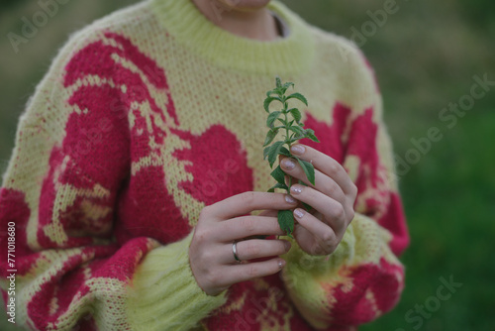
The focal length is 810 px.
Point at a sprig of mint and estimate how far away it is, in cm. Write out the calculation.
Pixel: (289, 139)
Edge pixels: (277, 77), (289, 236)
Size in the image = sqrt((289 - 277)^2 + (236 - 77)^2) = 159 px
True size ≈ 14.0 cm
Depth = focal length * true size / size in the image = 810 * 14.0 / 159 = 71.3 cm
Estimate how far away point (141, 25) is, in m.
0.860
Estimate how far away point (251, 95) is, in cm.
88.1
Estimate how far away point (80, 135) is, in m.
0.808
